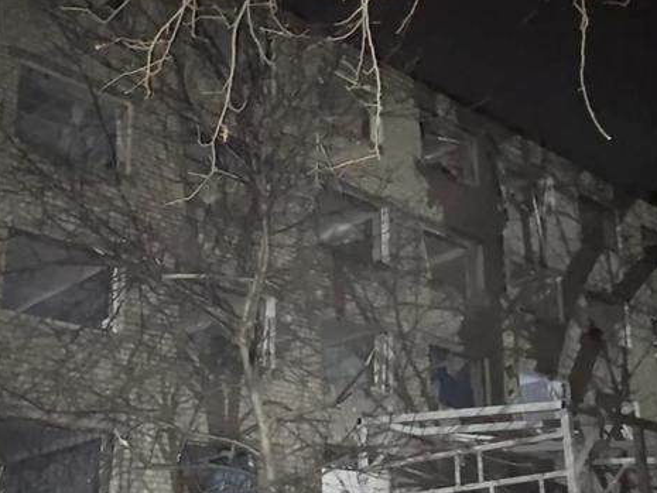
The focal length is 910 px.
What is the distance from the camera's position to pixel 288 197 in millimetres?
15757

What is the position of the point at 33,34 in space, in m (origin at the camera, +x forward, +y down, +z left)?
(14.08, -3.16, 4.44)

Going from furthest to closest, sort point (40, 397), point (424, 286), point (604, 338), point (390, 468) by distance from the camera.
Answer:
point (604, 338), point (424, 286), point (390, 468), point (40, 397)

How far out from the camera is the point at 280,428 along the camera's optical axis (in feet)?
47.3

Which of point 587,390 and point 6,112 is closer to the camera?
point 6,112

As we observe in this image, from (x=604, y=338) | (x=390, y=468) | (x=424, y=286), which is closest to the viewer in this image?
(x=390, y=468)

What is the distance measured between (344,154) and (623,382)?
29.3 ft

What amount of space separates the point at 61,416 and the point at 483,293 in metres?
9.84

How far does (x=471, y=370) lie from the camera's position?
18.3m

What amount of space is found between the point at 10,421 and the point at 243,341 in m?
3.69

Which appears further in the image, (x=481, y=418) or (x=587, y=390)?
(x=587, y=390)

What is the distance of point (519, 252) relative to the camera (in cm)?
2026

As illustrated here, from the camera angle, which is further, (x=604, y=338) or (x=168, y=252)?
(x=604, y=338)

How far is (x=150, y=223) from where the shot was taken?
46.4 feet

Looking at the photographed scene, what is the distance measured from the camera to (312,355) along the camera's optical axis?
15367 mm

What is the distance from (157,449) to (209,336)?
2.47m

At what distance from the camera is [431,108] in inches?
789

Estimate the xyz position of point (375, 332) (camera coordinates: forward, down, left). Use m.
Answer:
(16.64, 1.59, -0.86)

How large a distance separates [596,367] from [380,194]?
7.01m

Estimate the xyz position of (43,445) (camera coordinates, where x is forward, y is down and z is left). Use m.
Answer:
(13.12, 2.91, 4.16)

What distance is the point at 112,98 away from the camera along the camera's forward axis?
1476cm

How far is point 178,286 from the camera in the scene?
1394cm

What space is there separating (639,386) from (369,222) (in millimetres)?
8347
